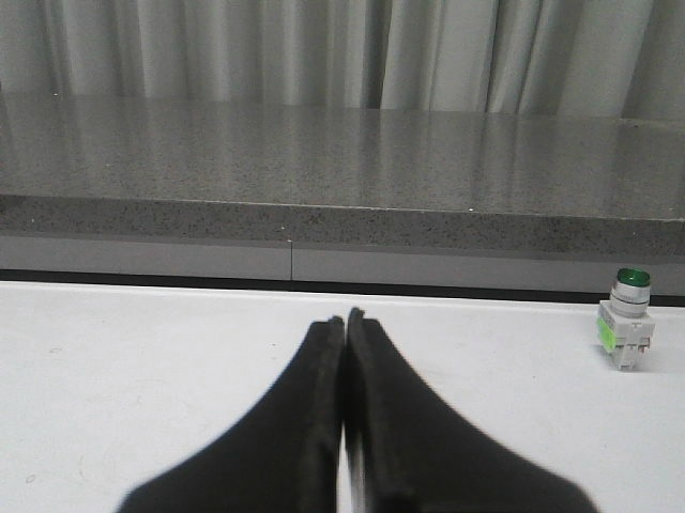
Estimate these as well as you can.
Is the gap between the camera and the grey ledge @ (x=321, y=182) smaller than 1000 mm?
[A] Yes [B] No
A
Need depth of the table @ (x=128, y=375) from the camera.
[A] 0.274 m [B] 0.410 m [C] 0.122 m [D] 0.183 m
B
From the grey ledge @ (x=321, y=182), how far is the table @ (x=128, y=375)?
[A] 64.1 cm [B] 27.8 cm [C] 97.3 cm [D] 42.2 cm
B
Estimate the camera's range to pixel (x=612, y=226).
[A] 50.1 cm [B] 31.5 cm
A
